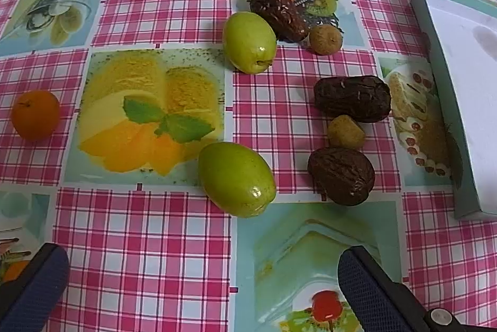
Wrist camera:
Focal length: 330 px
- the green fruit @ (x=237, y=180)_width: 49 mm
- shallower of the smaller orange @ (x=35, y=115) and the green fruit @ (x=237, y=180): the green fruit
